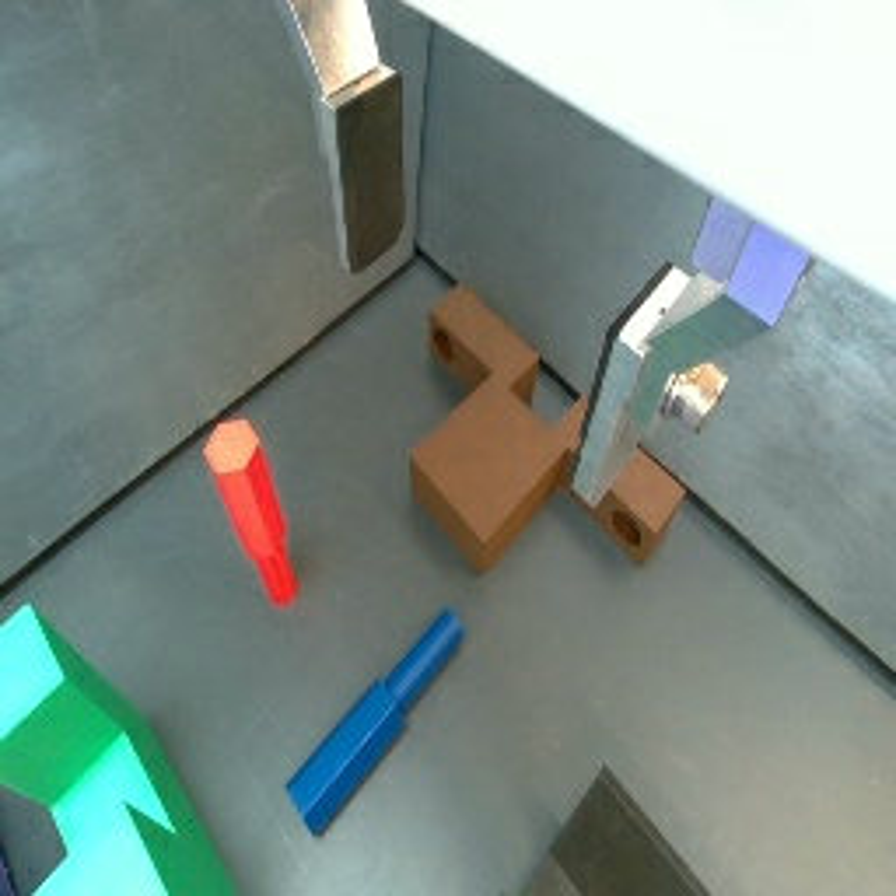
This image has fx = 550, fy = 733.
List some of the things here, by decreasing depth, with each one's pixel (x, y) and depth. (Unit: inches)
- brown block: [470, 341]; 13.9 in
- brown block: [488, 470]; 12.1 in
- brown block: [638, 509]; 11.6 in
- red hexagonal peg: [236, 456]; 8.8 in
- green plastic block: [71, 743]; 7.8 in

